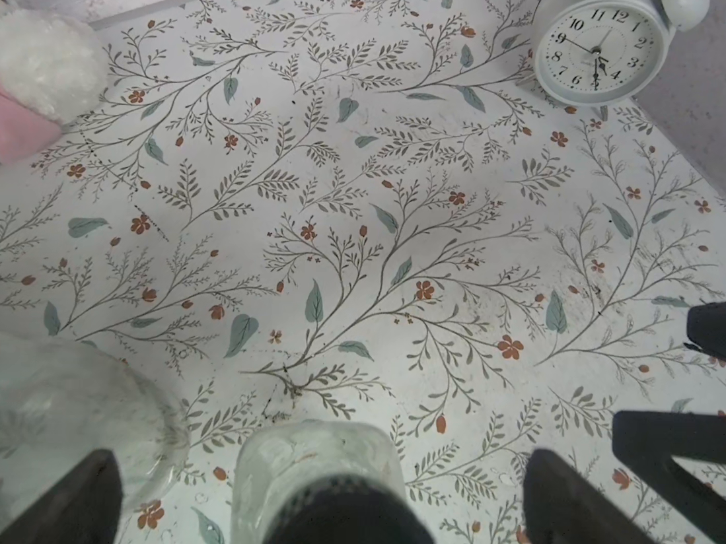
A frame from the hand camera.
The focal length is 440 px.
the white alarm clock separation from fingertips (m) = 0.418
